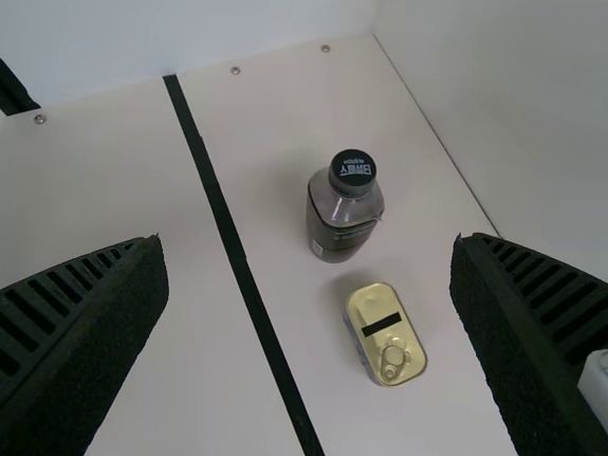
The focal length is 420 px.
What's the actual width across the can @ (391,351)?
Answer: 0.060 meters
